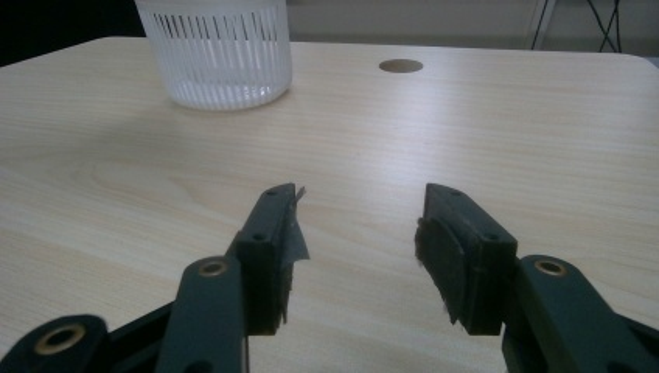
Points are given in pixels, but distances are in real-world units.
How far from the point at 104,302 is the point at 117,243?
0.039m

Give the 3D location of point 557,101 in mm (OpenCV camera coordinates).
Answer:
(202, -75, 297)

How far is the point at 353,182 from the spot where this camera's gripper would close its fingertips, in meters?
0.104

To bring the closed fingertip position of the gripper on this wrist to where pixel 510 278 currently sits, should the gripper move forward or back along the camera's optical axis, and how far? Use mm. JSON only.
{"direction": "back", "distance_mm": 44}

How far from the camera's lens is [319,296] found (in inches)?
5.89

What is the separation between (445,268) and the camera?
0.082 m

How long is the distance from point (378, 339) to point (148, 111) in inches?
11.59

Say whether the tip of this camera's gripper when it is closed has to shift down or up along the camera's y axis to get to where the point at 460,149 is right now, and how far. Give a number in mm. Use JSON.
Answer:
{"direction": "up", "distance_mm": 32}

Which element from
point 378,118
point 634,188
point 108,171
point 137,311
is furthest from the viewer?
point 378,118

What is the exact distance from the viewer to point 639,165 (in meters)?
0.214

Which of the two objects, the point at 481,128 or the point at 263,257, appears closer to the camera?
the point at 263,257

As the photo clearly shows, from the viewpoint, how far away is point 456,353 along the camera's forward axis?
12.7 centimetres

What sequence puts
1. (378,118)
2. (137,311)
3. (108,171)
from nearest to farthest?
(137,311)
(108,171)
(378,118)

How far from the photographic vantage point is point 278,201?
0.294 feet

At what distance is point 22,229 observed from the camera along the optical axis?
191mm

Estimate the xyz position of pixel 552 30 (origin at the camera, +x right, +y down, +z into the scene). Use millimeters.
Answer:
(878, -613, 1316)

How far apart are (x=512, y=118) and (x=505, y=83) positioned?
0.274ft

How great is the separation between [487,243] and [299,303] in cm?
10.0

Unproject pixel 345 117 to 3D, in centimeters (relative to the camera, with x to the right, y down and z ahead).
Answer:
(1.5, -5.9, 29.1)

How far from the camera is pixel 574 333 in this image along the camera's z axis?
0.050 m

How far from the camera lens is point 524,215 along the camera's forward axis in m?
0.185

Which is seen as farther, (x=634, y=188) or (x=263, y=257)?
(x=634, y=188)

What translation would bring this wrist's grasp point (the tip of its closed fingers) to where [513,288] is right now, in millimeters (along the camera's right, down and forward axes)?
(28, 14, -45)

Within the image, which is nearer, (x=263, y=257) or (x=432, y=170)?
(x=263, y=257)

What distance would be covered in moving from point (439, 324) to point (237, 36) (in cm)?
25.7

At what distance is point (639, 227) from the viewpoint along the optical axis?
0.568 ft

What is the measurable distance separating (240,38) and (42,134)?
189mm
